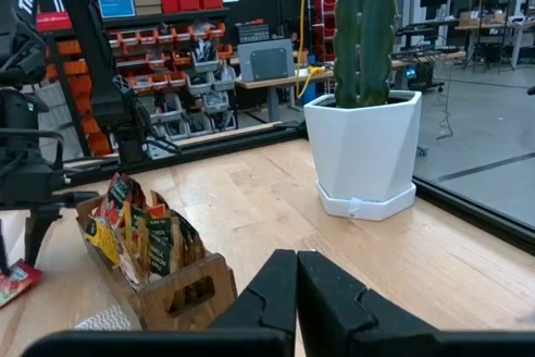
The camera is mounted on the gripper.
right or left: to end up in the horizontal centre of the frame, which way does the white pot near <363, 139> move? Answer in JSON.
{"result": "left"}
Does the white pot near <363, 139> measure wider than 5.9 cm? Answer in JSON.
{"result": true}
